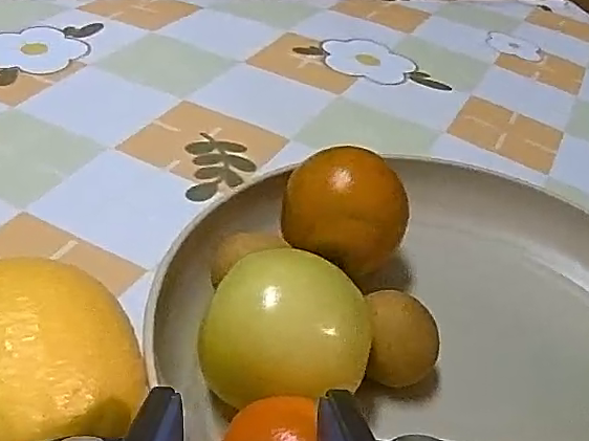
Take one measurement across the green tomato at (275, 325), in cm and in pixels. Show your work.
True size ≈ 4.5 cm
Endpoints: (199, 336), (368, 313)
Size in pixels = sqrt((368 - 199)^2 + (336 - 313)^2) = 171 px
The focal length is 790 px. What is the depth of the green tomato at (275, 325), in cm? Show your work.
Distance = focal length * true size / size in pixels = 790 * 4.5 / 171 = 20.8 cm
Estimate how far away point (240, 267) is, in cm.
21.2
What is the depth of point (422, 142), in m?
0.365
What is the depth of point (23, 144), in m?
0.319
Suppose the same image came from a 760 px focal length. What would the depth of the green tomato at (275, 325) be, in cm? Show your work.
Distance = focal length * true size / size in pixels = 760 * 4.5 / 171 = 20.0 cm
